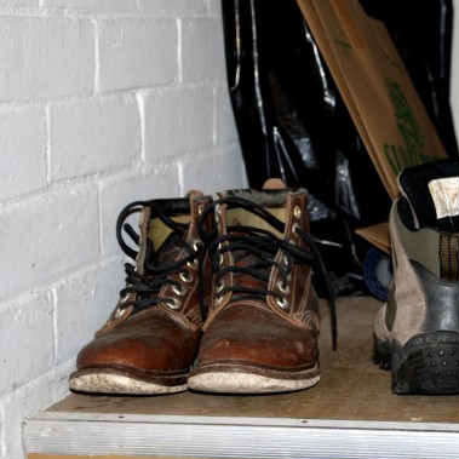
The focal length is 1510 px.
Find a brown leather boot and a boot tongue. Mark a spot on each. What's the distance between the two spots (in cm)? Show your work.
Brown leather boot: pixel (259, 297), depth ~ 131.4 cm
Boot tongue: pixel (445, 191), depth ~ 127.9 cm
Gap in the image plane ~ 18.4 cm
Depth gap = 131.4 - 127.9 = 3.5 cm
Straight-line distance = sqrt(gap in the image plane**2 + depth gap**2) = sqrt(18.4**2 + 3.5**2) = 18.7 cm
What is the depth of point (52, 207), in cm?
126.8
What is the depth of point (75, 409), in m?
1.252
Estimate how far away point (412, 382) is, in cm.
123.0
